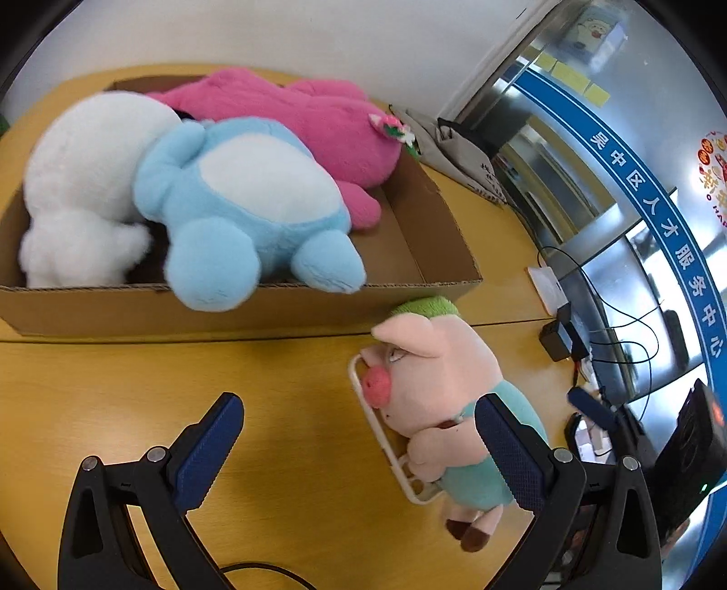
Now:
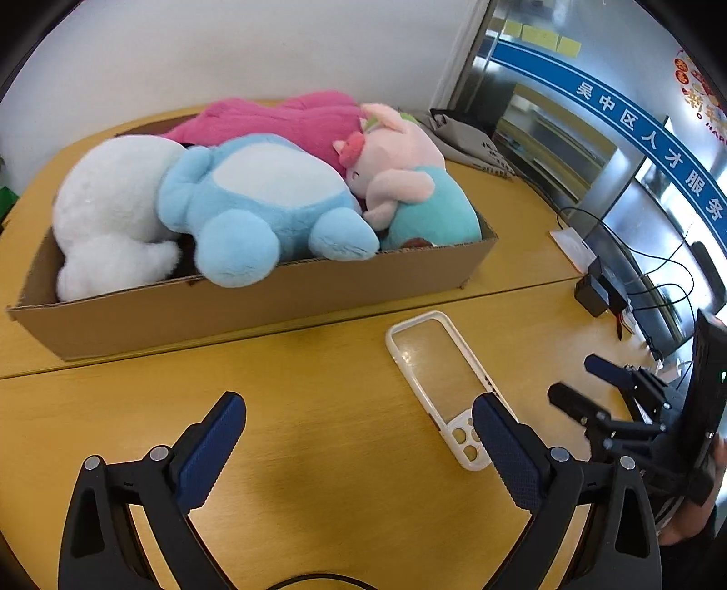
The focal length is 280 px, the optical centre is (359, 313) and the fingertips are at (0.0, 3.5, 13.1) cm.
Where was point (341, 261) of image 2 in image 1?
[322, 291]
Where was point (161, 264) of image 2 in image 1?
[130, 252]
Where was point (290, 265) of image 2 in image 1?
[267, 287]
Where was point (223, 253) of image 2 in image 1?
[197, 273]
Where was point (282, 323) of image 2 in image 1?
[252, 331]
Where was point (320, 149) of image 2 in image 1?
[322, 147]
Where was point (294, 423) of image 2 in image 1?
[255, 427]
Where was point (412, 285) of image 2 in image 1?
[387, 312]
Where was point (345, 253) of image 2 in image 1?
[329, 286]
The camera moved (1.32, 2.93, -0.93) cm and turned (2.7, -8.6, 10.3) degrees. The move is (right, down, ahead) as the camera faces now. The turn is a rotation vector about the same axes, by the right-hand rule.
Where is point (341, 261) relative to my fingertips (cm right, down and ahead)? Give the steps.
Match in image 1: (322, 291)
Lens distortion: small
Without the rotation = (322, 291) rotated by (-2.7, 8.6, -10.3) degrees = (362, 307)
Parallax in y = 307 - 261 = 46 px
Pixels from centre = 307 - 313 = -6 px
Depth = (focal length * move down - pixels from centre * move ahead) / parallax = (280 * 2.93 - (-6) * (-0.93)) / 46 = (820.4 - 5.58) / 46 = 814.82 / 46 = 17.7 cm
Right of the camera = (x - centre x) * depth / focal length = (341 - 359) * 17.7 / 280 = -1.1 cm
Down from the camera = (y - centre y) * depth / focal length = (261 - 313) * 17.7 / 280 = -3.3 cm
Offset = (right, down, depth) - fingertips = (-1.1, -3.3, 17.7) - (0.0, 3.5, 13.1) = (-1.1, -6.8, 4.6) cm
If I closed now, would that point be between the fingertips? no
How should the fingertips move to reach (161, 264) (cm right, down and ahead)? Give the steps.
Match in image 1: (130, 252)
Lens distortion: too large to triangulate
Depth: about 17.4 cm
Right of the camera: about -15.3 cm
Down from the camera: about -3.7 cm
Offset = (right, down, depth) - fingertips = (-15.3, -3.7, 17.4) - (0.0, 3.5, 13.1) = (-15.3, -7.2, 4.3) cm
If I closed now, would that point be between the fingertips? no
